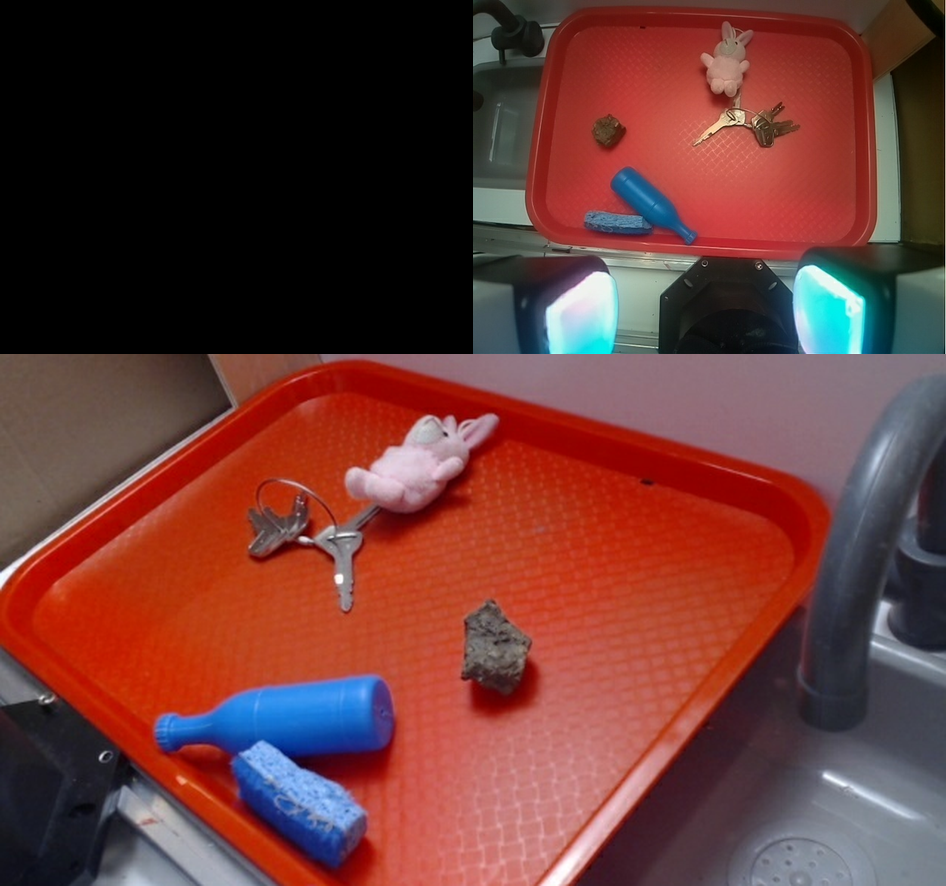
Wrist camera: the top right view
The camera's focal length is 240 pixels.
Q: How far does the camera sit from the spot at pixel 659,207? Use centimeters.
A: 27.0 cm
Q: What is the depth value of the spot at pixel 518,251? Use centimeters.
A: 29.3 cm
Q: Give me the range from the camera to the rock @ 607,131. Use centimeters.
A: 28.0 cm
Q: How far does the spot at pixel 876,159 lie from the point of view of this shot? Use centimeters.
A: 28.9 cm
